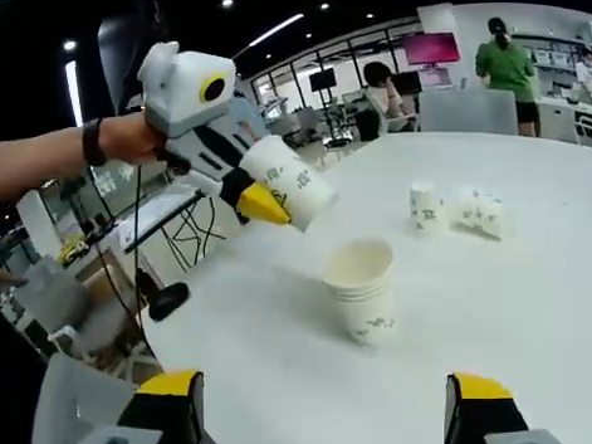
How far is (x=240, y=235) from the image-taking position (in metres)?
0.63

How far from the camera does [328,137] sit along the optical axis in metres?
4.95

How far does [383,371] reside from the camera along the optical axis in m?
0.22

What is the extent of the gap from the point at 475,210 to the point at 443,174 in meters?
0.29

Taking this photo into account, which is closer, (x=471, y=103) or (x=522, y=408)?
(x=522, y=408)

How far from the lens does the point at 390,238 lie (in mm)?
418

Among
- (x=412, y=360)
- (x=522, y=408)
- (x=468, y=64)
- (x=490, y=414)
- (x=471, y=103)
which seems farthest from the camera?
(x=468, y=64)

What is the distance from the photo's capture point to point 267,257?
0.50m

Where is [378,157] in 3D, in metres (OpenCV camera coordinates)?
(0.276, -0.222, 0.846)

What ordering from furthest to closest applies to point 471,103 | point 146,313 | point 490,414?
point 471,103
point 146,313
point 490,414

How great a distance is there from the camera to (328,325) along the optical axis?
30.3cm

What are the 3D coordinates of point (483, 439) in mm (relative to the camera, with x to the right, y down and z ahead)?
(52, 61, 40)

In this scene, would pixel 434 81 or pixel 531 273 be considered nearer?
pixel 531 273

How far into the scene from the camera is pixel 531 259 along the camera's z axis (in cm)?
25.6

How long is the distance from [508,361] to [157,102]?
39.7 centimetres

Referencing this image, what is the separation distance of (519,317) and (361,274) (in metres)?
0.20

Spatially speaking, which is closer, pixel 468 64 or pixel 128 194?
pixel 468 64

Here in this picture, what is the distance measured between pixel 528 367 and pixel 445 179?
0.49 meters

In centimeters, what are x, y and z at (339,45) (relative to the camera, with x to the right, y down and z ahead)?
(80.9, -377.1, 463.9)

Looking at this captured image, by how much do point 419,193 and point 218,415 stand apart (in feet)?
1.30

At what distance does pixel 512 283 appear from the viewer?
24.1 centimetres

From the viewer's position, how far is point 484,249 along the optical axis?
1.025ft

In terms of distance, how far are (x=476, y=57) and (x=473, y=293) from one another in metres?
2.34
